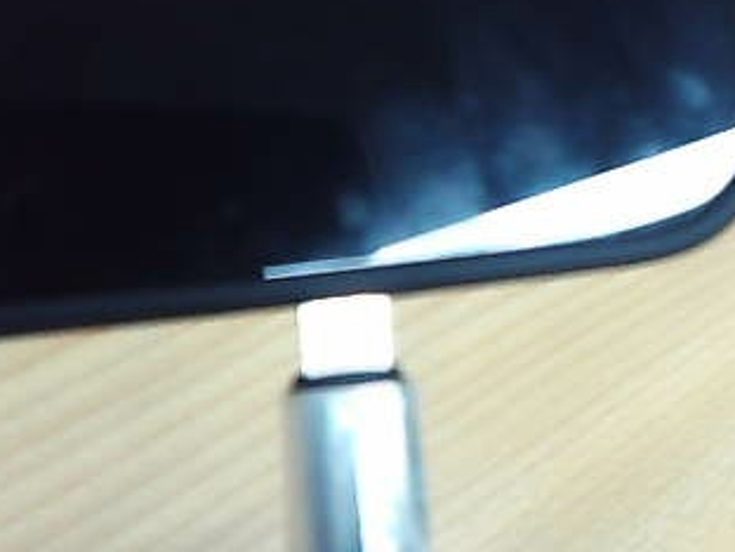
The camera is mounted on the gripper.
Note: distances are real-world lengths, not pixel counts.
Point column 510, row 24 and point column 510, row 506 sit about 0.114m from each other.
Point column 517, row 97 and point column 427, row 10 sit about 0.009m from each other.
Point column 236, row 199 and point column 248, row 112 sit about 0.006m from each other.
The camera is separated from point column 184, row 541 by 0.150m.
